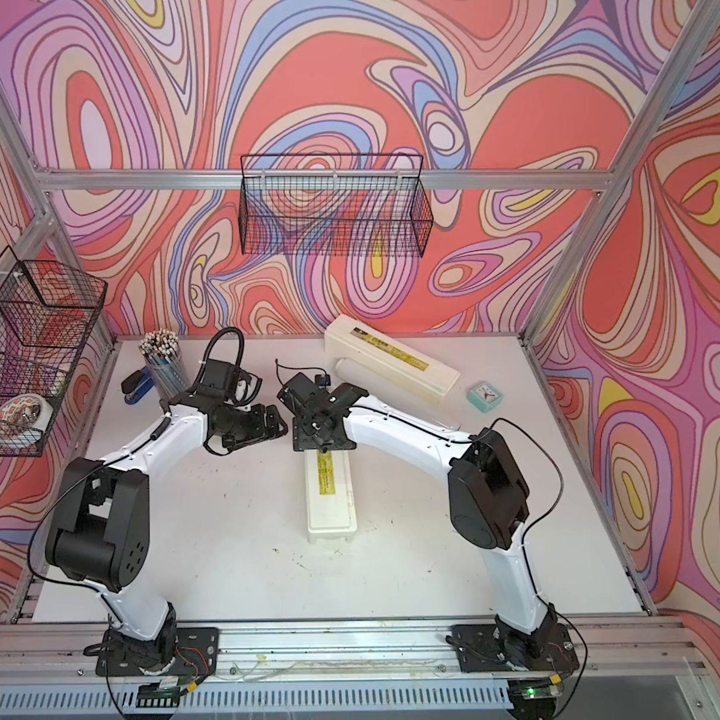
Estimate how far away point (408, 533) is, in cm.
88.2
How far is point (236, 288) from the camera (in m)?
1.15
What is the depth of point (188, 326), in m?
1.24
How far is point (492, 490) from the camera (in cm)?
55.6
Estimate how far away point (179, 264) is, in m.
1.09
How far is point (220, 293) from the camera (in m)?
1.16
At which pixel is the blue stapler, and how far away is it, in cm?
(134, 384), 106.4 cm
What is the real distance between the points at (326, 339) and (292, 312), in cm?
13.6
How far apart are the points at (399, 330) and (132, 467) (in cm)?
91.4
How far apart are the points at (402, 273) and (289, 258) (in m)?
0.29
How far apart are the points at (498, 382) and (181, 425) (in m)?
0.85
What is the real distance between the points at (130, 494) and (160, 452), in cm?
8.0
